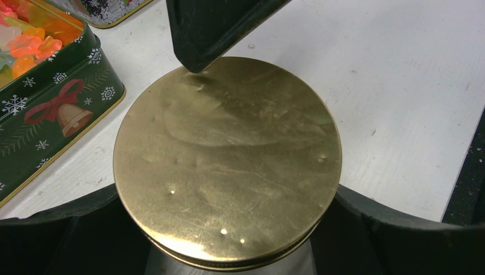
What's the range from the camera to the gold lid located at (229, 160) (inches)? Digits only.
3.4
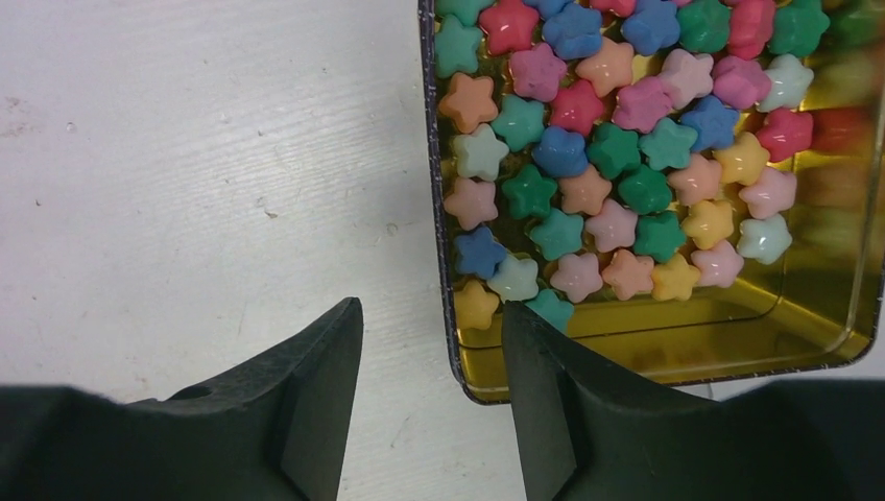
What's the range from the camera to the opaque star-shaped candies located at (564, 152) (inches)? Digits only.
7.4
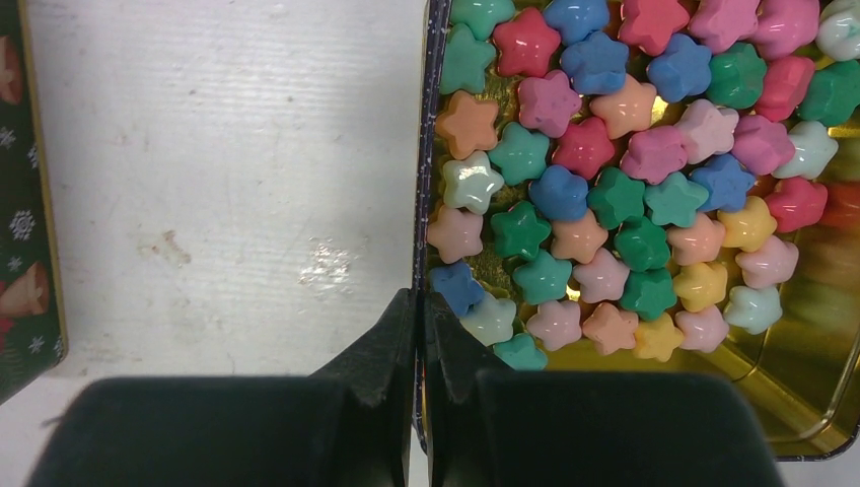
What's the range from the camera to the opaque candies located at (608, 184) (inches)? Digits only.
6.6
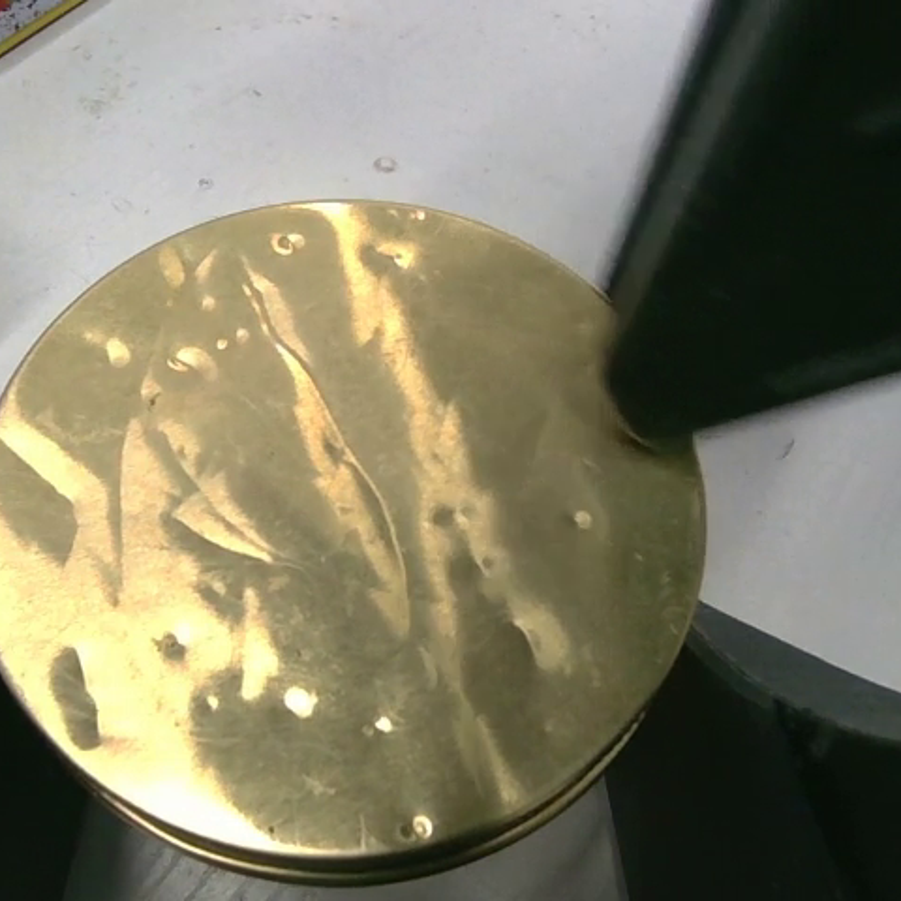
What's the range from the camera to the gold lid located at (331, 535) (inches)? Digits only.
3.4
